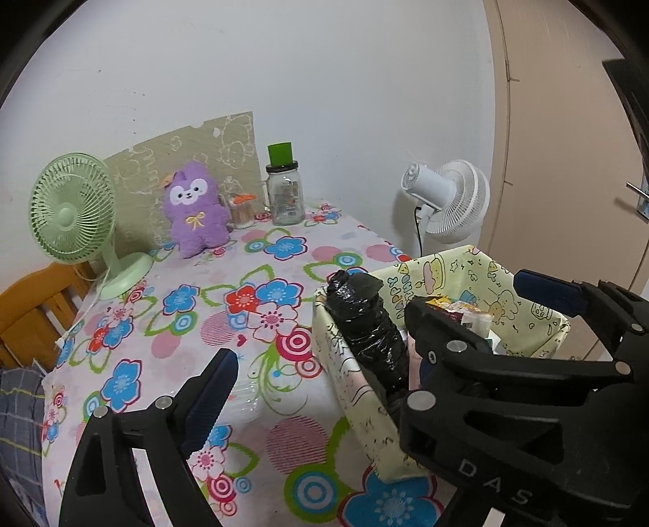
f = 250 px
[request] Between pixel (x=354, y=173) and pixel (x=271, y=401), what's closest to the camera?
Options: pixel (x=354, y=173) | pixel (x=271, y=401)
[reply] pixel (x=271, y=401)
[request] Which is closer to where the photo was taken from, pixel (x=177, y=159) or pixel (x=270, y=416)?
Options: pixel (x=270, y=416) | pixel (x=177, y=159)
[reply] pixel (x=270, y=416)
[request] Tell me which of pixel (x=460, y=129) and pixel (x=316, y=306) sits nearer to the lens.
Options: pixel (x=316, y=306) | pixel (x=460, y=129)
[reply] pixel (x=316, y=306)
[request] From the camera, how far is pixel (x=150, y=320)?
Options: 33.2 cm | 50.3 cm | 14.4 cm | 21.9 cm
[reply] 33.2 cm
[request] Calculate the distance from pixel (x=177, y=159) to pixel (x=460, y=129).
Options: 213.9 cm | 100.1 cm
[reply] 100.1 cm
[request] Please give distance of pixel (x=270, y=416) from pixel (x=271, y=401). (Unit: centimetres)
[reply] 1.7 cm
